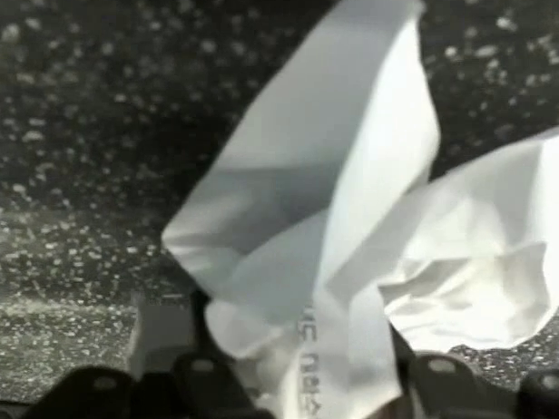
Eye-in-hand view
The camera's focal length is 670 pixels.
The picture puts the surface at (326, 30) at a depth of 10.9 cm.
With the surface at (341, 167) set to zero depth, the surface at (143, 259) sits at 5.8 cm.
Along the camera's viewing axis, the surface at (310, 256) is 13.3 cm out.
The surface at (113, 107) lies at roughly 12.4 cm from the camera.
